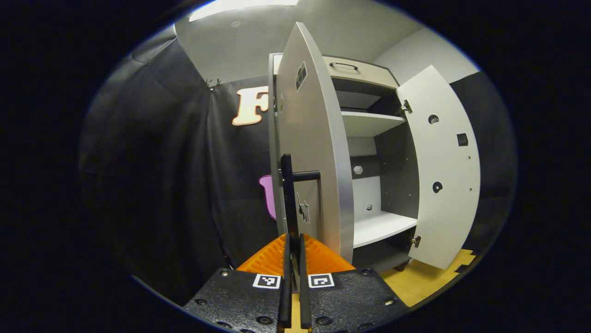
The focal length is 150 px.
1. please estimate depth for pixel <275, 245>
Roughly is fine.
Approximately 111 mm
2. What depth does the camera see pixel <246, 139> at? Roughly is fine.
Approximately 746 mm
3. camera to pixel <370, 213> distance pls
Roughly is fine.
Approximately 652 mm
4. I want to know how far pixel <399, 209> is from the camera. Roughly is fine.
Approximately 514 mm
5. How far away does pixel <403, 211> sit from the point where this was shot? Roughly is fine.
Approximately 484 mm
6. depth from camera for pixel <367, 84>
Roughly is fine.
Approximately 422 mm
